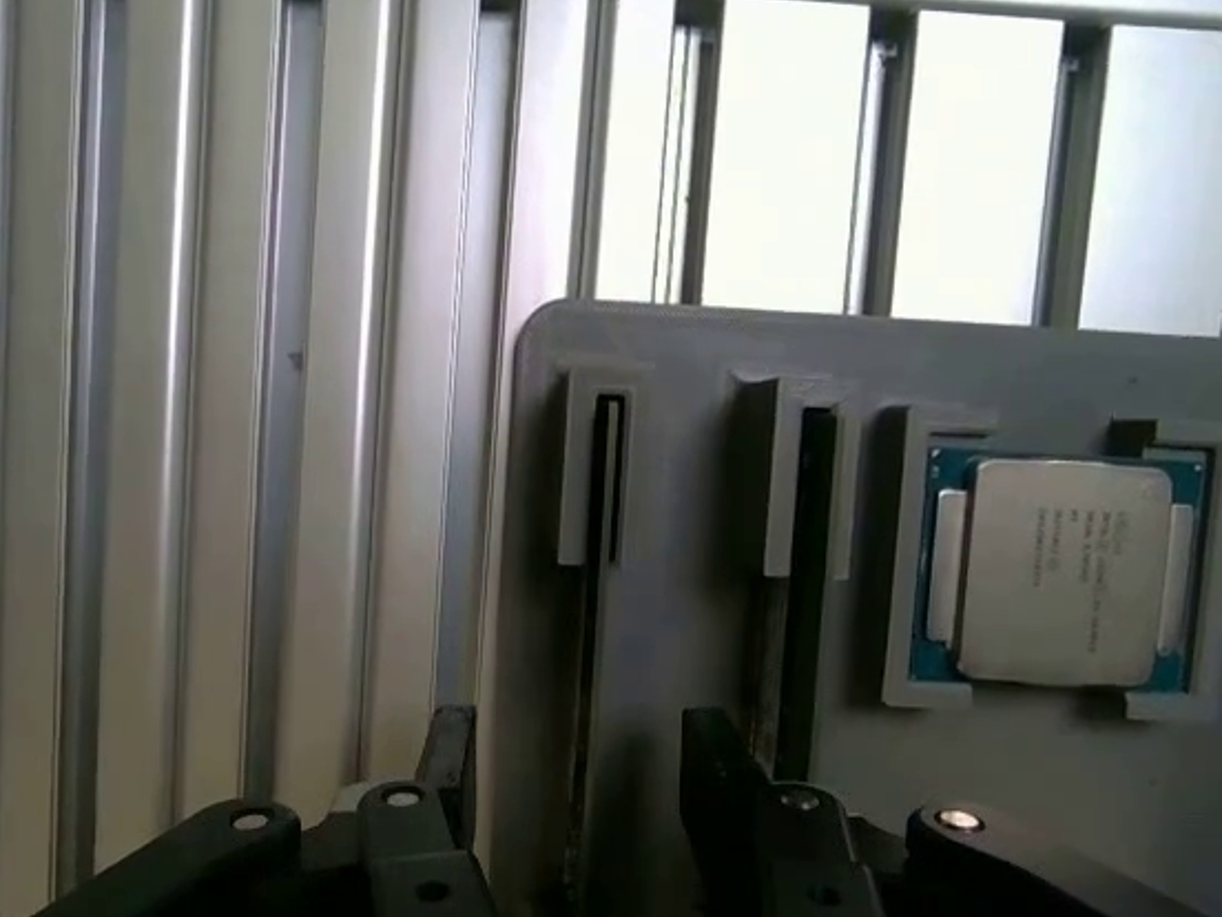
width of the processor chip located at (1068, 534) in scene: 0.037 meters
